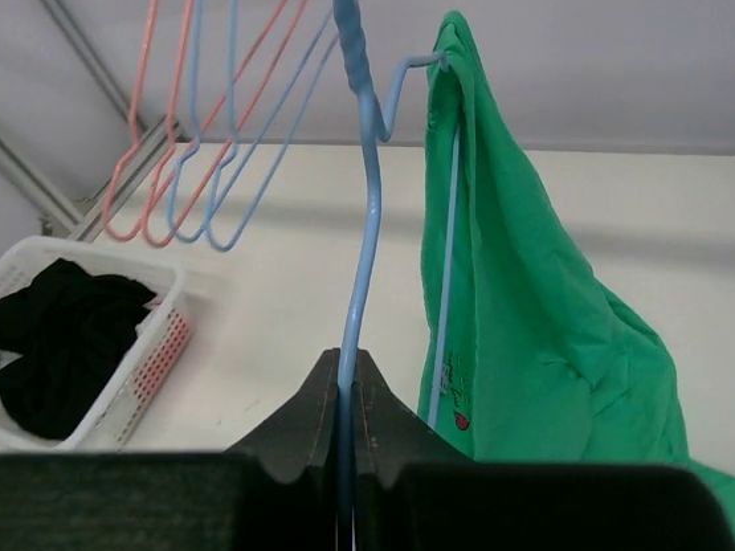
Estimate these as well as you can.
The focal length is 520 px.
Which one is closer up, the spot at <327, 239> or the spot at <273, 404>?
the spot at <273, 404>
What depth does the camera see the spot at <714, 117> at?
approx. 0.678 meters
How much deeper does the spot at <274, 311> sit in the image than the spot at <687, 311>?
approx. 0.136 meters
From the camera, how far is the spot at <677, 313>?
approx. 0.553 meters
